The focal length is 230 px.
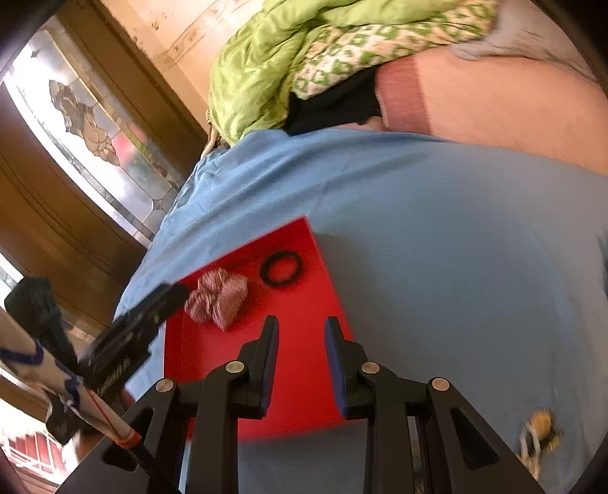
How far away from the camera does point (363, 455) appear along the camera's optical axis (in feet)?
0.476

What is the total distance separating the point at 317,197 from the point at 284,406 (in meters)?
0.296

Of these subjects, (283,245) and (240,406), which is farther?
(283,245)

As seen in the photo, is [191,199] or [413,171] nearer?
[413,171]

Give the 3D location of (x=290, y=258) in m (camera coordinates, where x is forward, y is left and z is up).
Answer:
(0.305, 0.012, 0.005)

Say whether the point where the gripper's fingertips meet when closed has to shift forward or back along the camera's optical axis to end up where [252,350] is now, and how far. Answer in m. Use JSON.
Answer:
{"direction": "back", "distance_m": 0.040}

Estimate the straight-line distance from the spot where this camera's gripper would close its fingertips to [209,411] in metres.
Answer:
0.080

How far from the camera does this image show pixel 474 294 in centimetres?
18.4

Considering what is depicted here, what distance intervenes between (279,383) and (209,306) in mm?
131

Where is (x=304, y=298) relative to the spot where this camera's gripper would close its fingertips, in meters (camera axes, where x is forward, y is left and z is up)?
(0.136, -0.004, -0.006)

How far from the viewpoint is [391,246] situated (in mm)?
260

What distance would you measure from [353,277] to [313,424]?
6.41 inches

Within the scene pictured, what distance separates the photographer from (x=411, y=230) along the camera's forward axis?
0.259 metres

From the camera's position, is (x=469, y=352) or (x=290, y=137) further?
(x=290, y=137)

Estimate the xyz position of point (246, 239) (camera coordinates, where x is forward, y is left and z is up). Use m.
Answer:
(0.368, 0.085, 0.036)

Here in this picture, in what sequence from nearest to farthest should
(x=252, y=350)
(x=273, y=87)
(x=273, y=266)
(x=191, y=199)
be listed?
(x=252, y=350) → (x=273, y=266) → (x=273, y=87) → (x=191, y=199)

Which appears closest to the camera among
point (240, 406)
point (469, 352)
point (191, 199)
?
point (240, 406)

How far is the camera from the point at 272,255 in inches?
12.25

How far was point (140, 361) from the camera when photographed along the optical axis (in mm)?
110

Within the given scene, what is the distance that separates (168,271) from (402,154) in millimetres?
483

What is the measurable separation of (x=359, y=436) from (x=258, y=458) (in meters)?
0.107

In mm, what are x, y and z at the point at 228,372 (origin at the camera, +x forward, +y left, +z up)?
(72, 25, -39)

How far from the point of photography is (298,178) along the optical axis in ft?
1.310

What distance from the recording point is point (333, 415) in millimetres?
179

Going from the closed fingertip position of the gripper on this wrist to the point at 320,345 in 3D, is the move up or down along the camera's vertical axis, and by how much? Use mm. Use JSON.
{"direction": "down", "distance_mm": 48}

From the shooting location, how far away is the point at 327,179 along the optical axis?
36.8 cm

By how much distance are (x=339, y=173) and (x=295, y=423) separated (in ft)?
1.178
